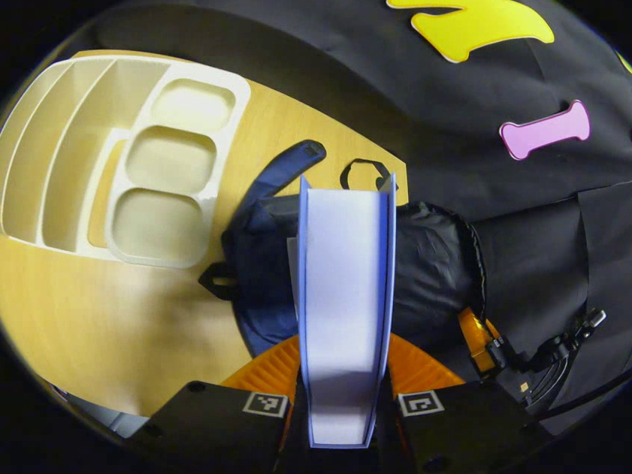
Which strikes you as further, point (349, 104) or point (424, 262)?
point (349, 104)

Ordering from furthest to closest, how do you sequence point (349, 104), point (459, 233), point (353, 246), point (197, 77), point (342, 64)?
point (349, 104), point (342, 64), point (459, 233), point (197, 77), point (353, 246)

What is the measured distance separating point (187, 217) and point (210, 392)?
0.642 ft

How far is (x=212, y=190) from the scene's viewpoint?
0.741ft

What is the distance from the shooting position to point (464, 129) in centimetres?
45.4

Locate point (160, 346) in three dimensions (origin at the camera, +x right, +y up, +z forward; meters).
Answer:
(-0.256, -0.196, 0.281)

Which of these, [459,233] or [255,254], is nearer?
[459,233]

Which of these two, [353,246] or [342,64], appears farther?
[342,64]

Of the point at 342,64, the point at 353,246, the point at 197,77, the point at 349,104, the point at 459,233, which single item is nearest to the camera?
the point at 353,246

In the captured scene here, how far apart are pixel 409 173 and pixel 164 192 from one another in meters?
0.754

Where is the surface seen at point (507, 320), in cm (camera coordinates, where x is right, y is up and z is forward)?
(81.6, -42.6, 72.6)

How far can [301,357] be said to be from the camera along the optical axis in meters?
0.095

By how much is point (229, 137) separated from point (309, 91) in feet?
1.128

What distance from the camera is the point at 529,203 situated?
55.5 centimetres

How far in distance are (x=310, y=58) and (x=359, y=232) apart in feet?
1.490

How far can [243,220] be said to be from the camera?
1.176ft

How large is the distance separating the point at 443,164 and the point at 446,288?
577 millimetres

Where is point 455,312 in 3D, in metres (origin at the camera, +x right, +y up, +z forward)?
(0.184, -0.119, 0.266)

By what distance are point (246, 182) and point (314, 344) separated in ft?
1.221

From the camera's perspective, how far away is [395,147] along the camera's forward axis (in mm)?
652

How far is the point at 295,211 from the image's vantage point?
408 mm

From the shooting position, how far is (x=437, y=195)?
2.303 feet

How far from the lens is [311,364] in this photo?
97 millimetres
